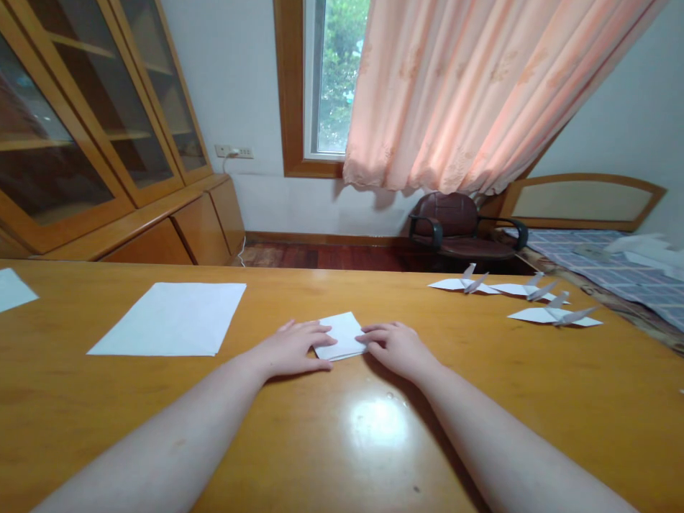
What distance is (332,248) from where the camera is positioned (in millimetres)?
1998

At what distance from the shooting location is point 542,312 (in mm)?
540

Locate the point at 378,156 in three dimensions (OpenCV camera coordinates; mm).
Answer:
(238, -882, 1519)

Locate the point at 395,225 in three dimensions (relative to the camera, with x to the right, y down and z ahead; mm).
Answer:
(470, -371, 2077)

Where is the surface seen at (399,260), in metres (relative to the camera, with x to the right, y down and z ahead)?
(0.507, 0.050, 2.061)

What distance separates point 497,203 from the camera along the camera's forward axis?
1.853m

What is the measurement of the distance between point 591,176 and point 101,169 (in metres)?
3.005

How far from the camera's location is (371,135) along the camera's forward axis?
4.650 feet

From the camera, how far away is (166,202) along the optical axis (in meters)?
0.974

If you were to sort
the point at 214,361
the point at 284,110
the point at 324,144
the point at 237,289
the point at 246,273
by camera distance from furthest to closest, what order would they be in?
the point at 324,144 → the point at 284,110 → the point at 246,273 → the point at 237,289 → the point at 214,361

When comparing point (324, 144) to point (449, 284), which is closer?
point (449, 284)

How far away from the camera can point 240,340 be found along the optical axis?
406 mm

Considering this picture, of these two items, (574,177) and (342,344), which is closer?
(342,344)

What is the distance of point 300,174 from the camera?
1624 millimetres

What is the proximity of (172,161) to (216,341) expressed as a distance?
129.2 cm

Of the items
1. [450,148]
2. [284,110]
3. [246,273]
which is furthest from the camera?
[450,148]

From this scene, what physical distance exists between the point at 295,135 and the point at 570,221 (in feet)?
8.208

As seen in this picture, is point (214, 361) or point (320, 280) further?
point (320, 280)

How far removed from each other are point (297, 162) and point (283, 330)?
158.9 centimetres

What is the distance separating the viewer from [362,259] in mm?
1969

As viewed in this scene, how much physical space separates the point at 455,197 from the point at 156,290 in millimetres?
1959

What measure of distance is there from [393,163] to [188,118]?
1.302 meters

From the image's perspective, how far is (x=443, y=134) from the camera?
56.58 inches
